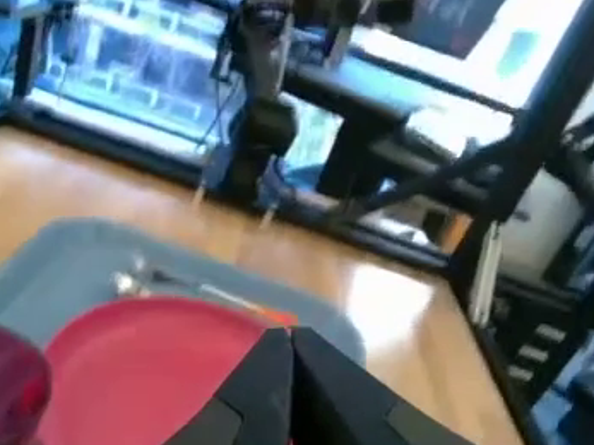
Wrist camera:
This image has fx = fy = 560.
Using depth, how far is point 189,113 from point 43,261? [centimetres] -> 310.2
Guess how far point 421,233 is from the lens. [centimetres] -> 103.5
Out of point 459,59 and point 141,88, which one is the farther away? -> point 141,88
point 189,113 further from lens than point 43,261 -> yes
